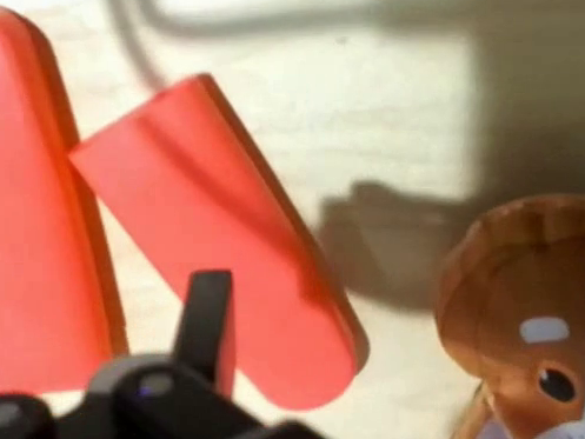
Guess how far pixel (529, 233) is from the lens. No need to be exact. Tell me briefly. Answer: The depth of pixel (529, 233) is 22 cm.
